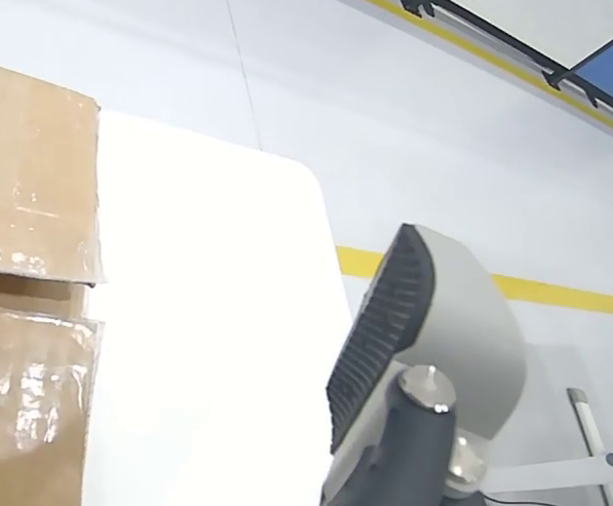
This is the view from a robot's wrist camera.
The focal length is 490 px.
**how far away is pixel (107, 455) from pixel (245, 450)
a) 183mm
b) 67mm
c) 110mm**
c

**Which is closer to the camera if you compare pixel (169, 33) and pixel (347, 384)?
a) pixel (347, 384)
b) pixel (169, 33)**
a

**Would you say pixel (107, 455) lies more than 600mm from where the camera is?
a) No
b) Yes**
a

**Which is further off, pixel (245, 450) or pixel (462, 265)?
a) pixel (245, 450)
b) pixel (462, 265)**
a

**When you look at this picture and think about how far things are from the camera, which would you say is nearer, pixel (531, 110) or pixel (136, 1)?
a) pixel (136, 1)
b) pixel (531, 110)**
a

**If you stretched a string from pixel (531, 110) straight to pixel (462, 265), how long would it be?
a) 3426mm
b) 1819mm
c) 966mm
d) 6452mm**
a

